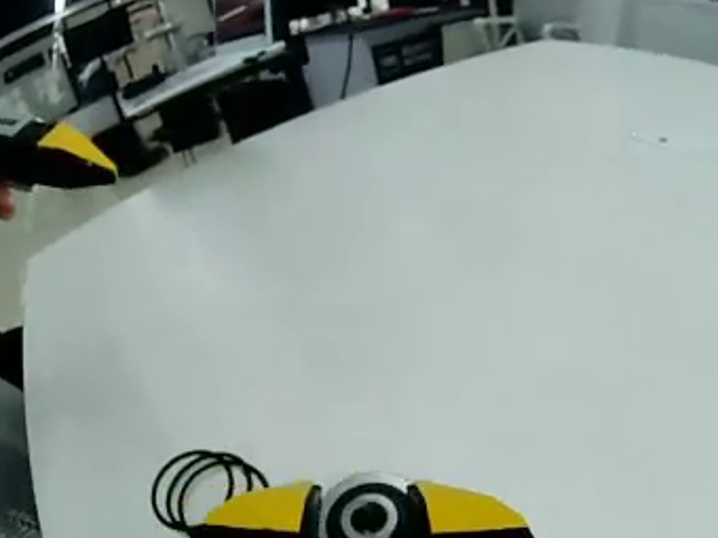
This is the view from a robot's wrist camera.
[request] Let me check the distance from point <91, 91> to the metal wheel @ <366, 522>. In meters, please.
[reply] ~3.978 meters
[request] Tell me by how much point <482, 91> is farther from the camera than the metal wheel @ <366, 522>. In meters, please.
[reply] ~0.467 meters
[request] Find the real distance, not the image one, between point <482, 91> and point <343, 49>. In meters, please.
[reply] ~1.512 meters
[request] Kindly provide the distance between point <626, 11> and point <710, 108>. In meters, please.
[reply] ~0.652 meters
